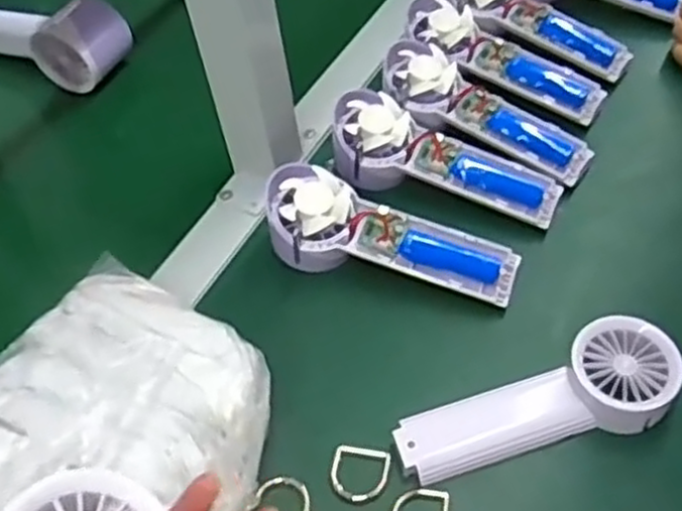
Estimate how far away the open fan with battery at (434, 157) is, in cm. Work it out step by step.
Edges: (333, 117), (548, 228)
Real size ≈ 18.1 cm
Apparent size = √((548 - 333)² + (228 - 117)²) = 242 px
Focal length ≈ 760 px
Distance = focal length · real size / apparent size = 760 · 18.1 / 242 = 56.8 cm
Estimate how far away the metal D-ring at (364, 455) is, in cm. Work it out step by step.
Edges: (329, 474), (389, 474)
Real size ≈ 3.4 cm
Apparent size = 389 - 329 = 60 px
Distance = focal length · real size / apparent size = 760 · 3.4 / 60 = 43.1 cm
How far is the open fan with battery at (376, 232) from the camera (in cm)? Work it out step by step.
Edges: (267, 200), (508, 305)
Real size ≈ 18.0 cm
Apparent size = √((508 - 267)² + (305 - 200)²) = 263 px
Distance = focal length · real size / apparent size = 760 · 18.0 / 263 = 52.0 cm
